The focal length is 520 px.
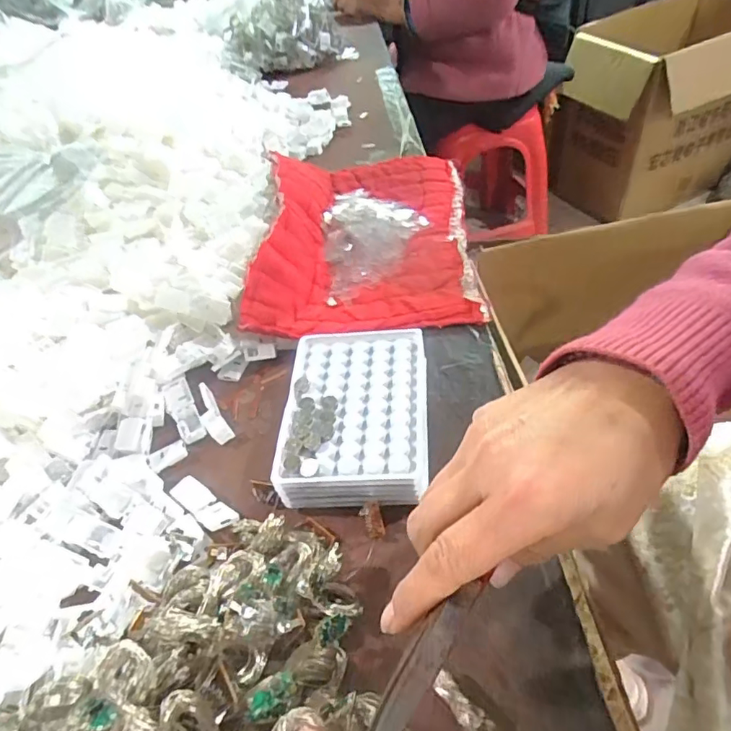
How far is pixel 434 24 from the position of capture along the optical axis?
3.882 ft

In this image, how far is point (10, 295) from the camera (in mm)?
441

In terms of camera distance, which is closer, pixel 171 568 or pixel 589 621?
pixel 589 621

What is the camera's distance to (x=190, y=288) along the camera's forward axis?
1.407ft

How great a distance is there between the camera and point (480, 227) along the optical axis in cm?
183.6

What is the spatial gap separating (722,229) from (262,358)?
814 millimetres

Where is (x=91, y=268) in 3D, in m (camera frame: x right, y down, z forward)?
(-0.229, -0.081, 0.449)

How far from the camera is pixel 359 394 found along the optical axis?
36.5cm

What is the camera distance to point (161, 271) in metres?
0.444

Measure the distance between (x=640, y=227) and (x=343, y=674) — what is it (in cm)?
81.7

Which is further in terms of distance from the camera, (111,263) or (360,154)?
(360,154)

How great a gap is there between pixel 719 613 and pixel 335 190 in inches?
21.32

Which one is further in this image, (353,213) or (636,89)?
(636,89)

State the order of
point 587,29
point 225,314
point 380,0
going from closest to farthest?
point 225,314 → point 380,0 → point 587,29

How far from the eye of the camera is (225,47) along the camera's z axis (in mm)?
964

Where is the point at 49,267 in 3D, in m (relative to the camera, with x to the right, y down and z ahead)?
(-0.271, -0.084, 0.461)

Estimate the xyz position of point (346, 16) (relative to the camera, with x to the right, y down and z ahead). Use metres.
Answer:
(-0.040, -0.772, 1.183)

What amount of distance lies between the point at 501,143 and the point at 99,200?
1095 mm

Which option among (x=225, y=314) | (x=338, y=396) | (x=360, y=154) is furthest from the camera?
(x=360, y=154)

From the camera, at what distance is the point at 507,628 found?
0.267 meters

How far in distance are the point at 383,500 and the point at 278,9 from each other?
899 mm

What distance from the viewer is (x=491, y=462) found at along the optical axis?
0.676ft

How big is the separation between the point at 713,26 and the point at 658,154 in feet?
1.254
